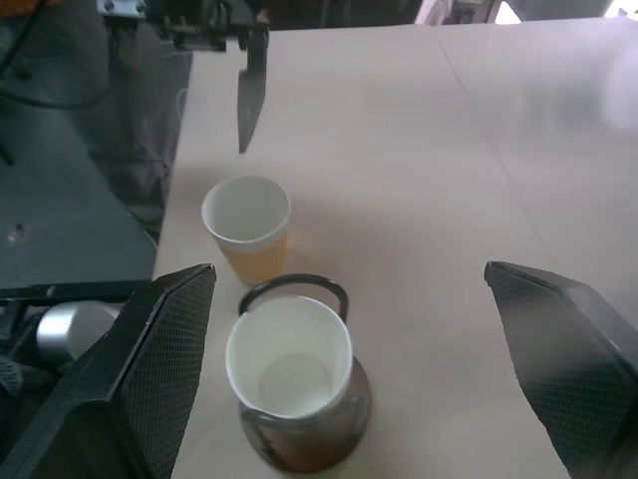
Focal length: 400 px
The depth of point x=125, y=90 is 251 millimetres.
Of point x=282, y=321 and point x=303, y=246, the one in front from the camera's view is point x=282, y=321.
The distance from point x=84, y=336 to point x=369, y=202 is 366 millimetres.
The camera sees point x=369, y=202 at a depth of 444 millimetres.
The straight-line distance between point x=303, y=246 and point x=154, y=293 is 332 millimetres.
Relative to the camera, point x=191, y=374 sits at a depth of 84 millimetres.
